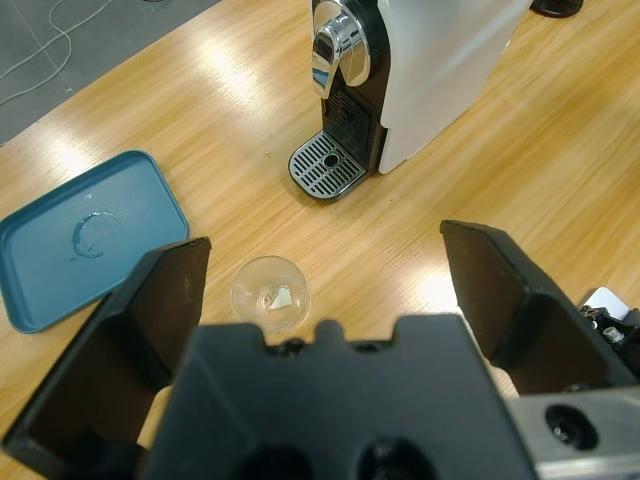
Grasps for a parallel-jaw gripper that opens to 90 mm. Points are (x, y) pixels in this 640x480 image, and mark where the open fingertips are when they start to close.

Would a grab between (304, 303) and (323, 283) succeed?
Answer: No

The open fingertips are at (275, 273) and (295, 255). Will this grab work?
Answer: Yes

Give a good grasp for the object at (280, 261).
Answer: [[277, 273], [295, 257]]

